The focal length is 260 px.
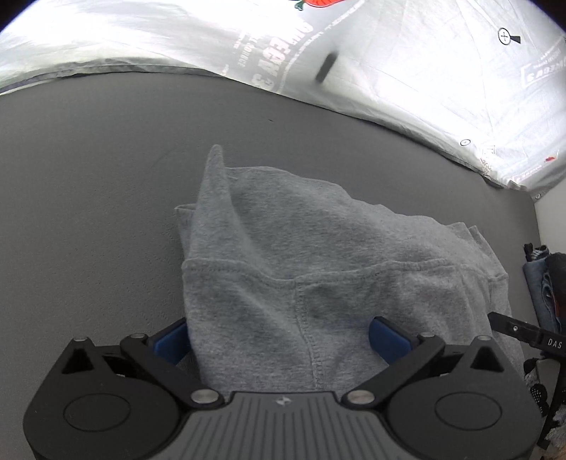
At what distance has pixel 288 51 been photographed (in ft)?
0.857

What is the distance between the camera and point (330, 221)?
15.9 centimetres

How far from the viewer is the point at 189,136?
0.216 metres

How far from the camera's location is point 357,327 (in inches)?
5.73

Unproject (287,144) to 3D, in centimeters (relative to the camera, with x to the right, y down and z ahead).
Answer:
(0.6, -11.9, 25.8)

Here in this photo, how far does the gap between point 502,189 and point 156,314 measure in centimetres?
91.0

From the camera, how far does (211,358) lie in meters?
0.110

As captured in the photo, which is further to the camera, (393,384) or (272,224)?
(272,224)

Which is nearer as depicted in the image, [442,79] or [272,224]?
[272,224]

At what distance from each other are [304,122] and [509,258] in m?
0.484

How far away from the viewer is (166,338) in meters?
0.102

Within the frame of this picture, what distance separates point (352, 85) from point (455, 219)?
0.831 feet

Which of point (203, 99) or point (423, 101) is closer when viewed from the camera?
point (203, 99)

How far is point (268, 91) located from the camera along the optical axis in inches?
11.71

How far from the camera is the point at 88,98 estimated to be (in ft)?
0.634

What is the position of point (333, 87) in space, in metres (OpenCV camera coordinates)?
(0.073, -0.245, 0.319)

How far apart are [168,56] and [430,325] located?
37.5 cm

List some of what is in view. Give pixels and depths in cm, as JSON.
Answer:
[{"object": "grey garment", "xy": [318, 269], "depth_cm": 14.8}]
